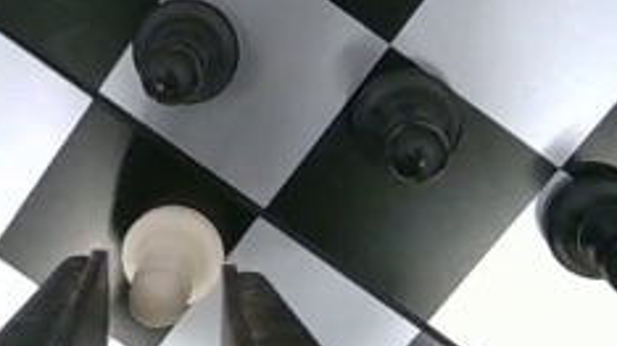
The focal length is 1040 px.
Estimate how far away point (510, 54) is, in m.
0.149
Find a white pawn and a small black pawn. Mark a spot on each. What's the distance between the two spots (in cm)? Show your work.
White pawn: at (170, 252), depth ≈ 15.5 cm
Small black pawn: at (188, 40), depth ≈ 14.4 cm
Gap across the image ≈ 3.0 cm
Depth gap = 15.5 - 14.4 = 1.1 cm
Total distance = √(gap across the image² + depth gap²) = √(3.0² + 1.1²) = 3.2 cm
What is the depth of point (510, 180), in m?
0.153
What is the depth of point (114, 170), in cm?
16.1
